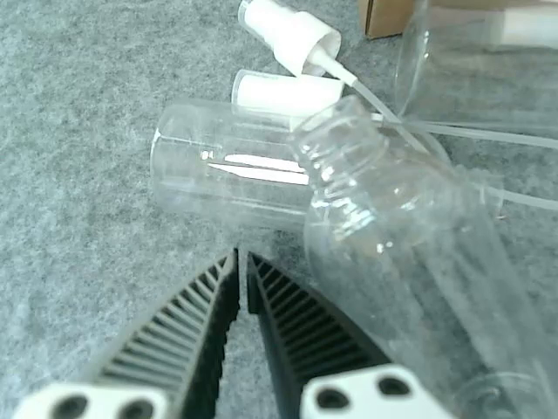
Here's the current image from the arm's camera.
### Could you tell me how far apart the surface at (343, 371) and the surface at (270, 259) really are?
~8.1 cm

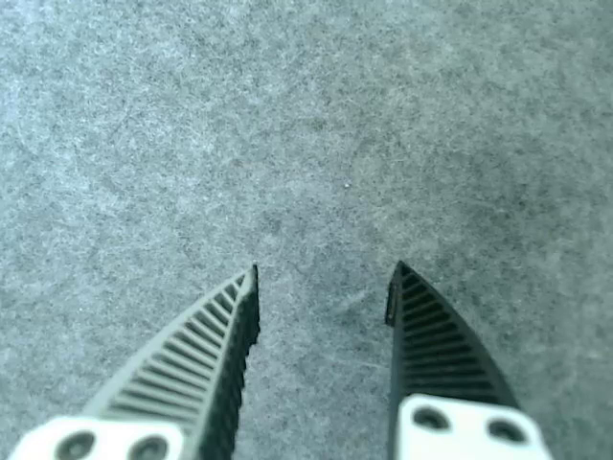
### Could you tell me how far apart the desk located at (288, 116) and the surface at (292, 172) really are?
~2.2 cm

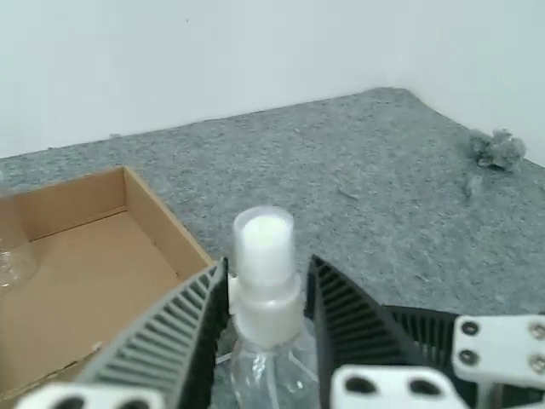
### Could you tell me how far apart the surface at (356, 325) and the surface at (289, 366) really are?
~7.6 cm

